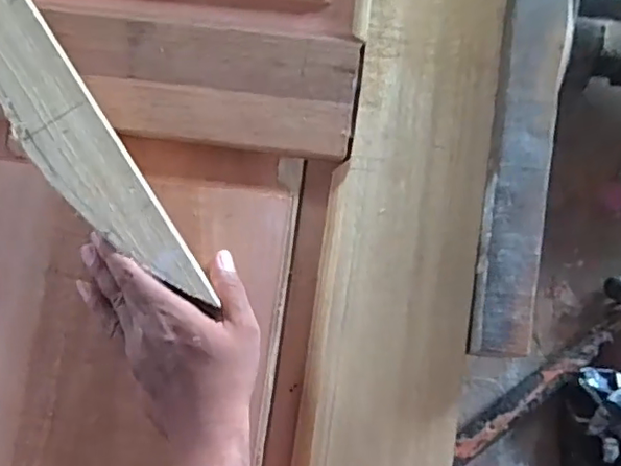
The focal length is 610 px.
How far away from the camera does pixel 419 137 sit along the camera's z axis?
512 millimetres

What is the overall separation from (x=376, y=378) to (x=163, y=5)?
357 millimetres

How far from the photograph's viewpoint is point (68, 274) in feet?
1.577

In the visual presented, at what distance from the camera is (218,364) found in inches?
16.75

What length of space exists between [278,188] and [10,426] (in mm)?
291

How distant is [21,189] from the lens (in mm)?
493

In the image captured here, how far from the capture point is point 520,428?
0.568m

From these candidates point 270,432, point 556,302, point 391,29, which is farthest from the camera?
point 556,302

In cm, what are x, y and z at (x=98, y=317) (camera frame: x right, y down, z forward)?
(-17.1, 6.8, 47.0)

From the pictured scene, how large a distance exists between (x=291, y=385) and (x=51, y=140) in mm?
267

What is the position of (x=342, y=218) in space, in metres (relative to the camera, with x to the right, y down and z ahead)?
(0.024, -0.010, 0.497)

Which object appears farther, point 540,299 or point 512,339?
point 540,299

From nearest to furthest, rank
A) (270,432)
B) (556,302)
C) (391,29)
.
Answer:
(270,432) < (391,29) < (556,302)

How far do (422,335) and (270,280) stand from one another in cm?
12.7

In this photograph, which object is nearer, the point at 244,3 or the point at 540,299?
the point at 244,3

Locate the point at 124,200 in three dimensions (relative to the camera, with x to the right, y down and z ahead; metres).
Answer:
(-0.141, -0.024, 0.451)

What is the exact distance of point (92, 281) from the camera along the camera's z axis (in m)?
0.477

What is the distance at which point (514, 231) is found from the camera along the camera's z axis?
0.473 m

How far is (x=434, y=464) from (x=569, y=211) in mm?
291

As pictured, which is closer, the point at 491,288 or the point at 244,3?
the point at 491,288

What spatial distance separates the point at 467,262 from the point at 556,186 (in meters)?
0.182

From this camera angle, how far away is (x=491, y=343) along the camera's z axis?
0.460 meters

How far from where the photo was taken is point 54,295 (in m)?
0.477
